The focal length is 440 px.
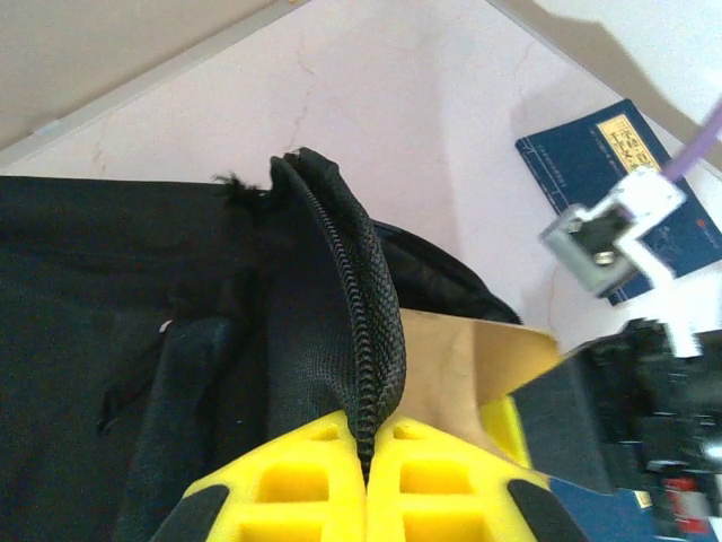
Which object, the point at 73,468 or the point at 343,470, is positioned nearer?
the point at 343,470

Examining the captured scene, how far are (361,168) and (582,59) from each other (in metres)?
0.365

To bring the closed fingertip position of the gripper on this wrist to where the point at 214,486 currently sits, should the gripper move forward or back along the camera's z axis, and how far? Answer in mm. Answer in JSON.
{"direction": "back", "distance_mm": 30}

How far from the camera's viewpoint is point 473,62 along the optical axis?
1.602 feet

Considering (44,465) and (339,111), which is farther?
(339,111)

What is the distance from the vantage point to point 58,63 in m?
0.384

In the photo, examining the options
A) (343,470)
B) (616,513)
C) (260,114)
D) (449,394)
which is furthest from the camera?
(260,114)

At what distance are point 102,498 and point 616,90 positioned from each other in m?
0.627

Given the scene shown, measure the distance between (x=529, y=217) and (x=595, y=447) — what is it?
27.5 cm

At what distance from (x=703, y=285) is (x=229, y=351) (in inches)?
16.93

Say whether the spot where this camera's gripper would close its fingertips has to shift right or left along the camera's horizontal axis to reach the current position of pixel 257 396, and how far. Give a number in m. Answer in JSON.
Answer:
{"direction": "left", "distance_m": 0.074}

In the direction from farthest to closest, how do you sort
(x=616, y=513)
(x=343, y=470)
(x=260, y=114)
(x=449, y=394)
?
(x=260, y=114) → (x=616, y=513) → (x=449, y=394) → (x=343, y=470)

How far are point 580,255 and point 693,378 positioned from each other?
0.204ft

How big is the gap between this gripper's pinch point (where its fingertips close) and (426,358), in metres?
0.166

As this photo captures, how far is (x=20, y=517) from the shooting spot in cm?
27.6

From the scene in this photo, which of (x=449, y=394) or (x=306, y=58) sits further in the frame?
(x=306, y=58)

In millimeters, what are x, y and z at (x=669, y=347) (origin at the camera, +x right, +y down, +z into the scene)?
(121, 31, 173)

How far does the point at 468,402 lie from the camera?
0.241 metres

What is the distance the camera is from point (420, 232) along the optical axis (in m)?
0.402

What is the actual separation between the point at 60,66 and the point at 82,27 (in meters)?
0.040

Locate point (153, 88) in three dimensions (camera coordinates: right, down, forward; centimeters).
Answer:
(-20.2, -17.4, 42.7)

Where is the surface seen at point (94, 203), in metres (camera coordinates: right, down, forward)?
(-0.217, -0.052, 0.356)

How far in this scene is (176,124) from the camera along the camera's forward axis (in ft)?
1.361

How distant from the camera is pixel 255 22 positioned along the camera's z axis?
48.6 cm

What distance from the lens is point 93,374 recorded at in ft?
1.035

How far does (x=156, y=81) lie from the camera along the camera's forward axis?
1.423ft

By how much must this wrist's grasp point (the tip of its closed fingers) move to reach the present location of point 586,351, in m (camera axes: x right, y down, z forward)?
(0.096, 0.002, 0.099)
